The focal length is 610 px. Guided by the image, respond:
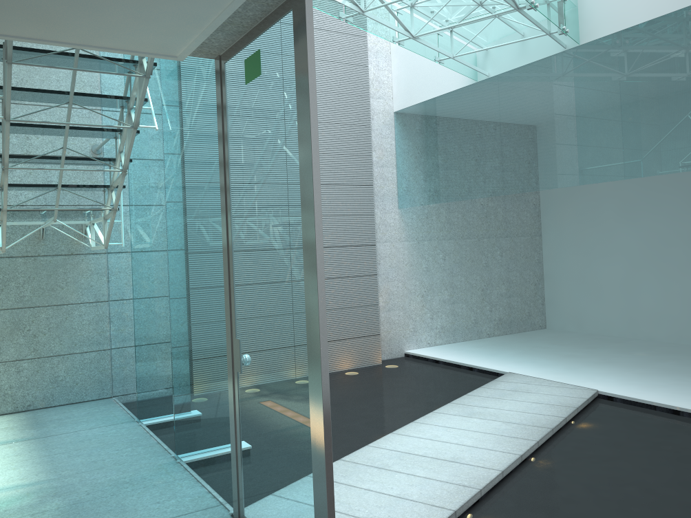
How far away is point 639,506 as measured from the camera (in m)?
2.81

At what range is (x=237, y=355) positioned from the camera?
8.63 feet

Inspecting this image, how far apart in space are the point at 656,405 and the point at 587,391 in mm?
503

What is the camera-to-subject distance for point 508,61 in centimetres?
525

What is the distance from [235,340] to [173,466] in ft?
4.02

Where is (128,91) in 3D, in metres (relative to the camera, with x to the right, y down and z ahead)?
(-1.51, -1.17, 4.21)

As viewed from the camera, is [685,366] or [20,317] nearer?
[20,317]

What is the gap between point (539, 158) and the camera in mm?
5035

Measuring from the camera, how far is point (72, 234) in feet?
16.4

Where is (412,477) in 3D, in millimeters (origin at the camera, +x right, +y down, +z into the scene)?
(338, 1100, 3112)

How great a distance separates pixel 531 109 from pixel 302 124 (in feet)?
11.8

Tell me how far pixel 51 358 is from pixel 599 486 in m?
4.07

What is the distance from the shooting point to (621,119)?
4383 millimetres

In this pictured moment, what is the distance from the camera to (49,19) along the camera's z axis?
2.06 metres

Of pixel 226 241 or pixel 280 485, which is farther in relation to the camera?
pixel 226 241

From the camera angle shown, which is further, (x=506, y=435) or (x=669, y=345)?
(x=669, y=345)

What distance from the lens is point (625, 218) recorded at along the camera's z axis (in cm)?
691

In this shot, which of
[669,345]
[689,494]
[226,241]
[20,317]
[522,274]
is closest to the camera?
[226,241]

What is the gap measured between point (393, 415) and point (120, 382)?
2.14 m

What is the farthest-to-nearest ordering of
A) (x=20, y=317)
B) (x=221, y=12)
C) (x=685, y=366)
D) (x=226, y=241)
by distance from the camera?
(x=685, y=366) > (x=20, y=317) > (x=226, y=241) > (x=221, y=12)

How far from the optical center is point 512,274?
765 cm

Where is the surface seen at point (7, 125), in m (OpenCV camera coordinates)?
(-1.72, -0.68, 3.09)

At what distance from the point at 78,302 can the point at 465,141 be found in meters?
3.72
